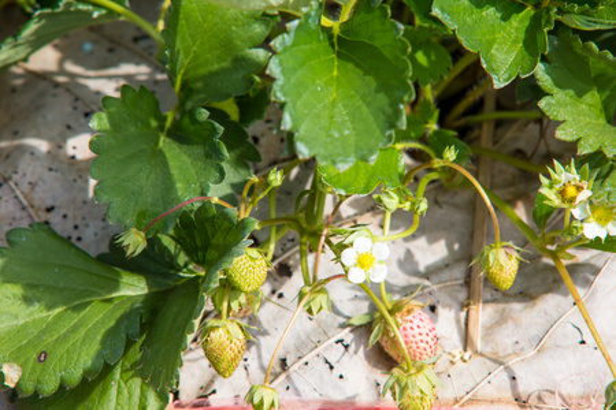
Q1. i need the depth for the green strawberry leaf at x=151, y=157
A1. about 43.6 centimeters

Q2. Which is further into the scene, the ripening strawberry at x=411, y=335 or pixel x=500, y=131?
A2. pixel x=500, y=131

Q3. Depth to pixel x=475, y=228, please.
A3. about 48.5 centimeters

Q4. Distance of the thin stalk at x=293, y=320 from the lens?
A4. about 40.9 centimeters

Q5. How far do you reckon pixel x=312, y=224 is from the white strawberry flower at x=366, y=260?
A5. about 5.4 centimeters

